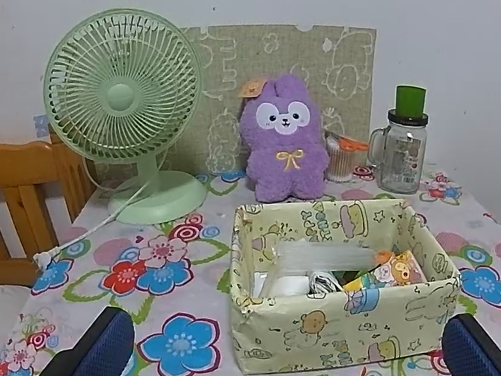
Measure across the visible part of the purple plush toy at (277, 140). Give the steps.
Physical span ≈ 12.6 cm
Edges: (247, 145), (321, 133)
Span in pixels = √((321 - 247)² + (145 - 133)²) = 75 px
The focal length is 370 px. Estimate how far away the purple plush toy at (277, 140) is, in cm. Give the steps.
Distance = focal length × physical span / span in pixels = 370 × 12.6 / 75 = 62.2 cm
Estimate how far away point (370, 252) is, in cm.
34.8
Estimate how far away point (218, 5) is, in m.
0.579
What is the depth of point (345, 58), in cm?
65.4
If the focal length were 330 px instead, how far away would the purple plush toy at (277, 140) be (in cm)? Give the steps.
Distance = focal length × physical span / span in pixels = 330 × 12.6 / 75 = 55.4 cm
